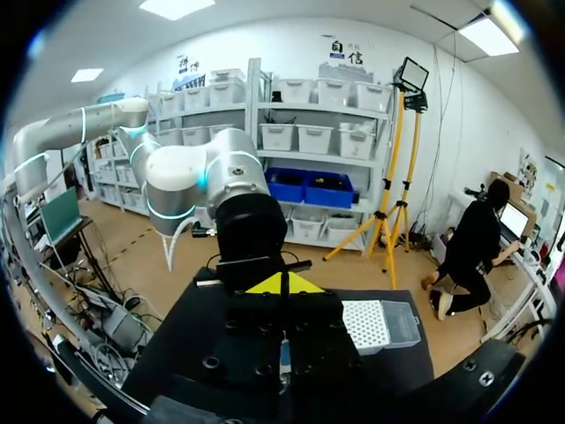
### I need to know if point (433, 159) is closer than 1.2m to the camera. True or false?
false

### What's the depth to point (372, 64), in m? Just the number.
1.415

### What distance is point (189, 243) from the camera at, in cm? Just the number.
181.4

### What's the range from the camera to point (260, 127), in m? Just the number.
1.523

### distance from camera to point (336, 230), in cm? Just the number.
172.4

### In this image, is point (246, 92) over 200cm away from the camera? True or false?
false

